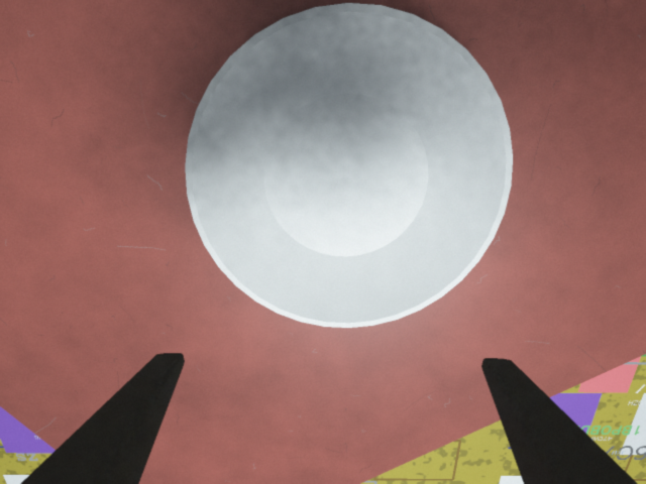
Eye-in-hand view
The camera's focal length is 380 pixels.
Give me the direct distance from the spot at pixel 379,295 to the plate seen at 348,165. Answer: 0.071 meters.
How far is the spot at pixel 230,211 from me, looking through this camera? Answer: 0.191 meters.
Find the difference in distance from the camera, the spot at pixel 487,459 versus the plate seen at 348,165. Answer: 0.082 meters.
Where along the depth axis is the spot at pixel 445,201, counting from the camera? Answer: 0.195 meters.
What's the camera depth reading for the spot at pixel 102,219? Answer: 0.208 meters.
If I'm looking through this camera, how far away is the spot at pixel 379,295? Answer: 0.207 meters.
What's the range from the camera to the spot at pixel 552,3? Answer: 0.171 meters.
